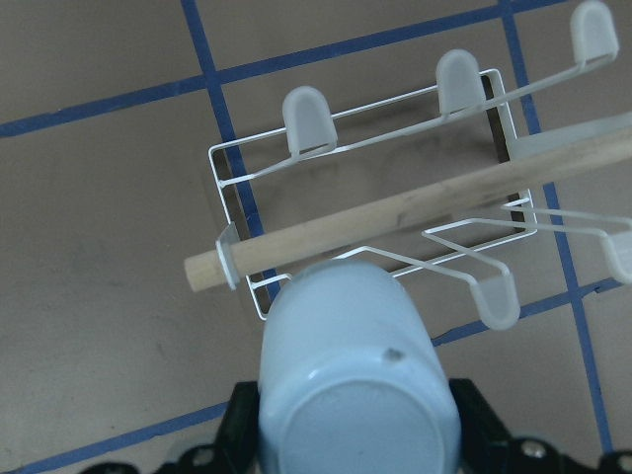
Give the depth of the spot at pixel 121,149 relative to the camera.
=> About 32.7 cm
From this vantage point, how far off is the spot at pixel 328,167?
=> About 34.7 cm
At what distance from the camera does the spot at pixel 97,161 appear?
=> About 32.5 cm
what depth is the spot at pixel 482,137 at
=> About 36.1 cm
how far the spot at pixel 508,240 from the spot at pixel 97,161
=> About 31.5 cm
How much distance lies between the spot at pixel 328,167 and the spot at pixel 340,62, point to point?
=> About 7.8 cm
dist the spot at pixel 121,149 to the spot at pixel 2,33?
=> About 11.0 cm
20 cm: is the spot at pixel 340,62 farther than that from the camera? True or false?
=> True
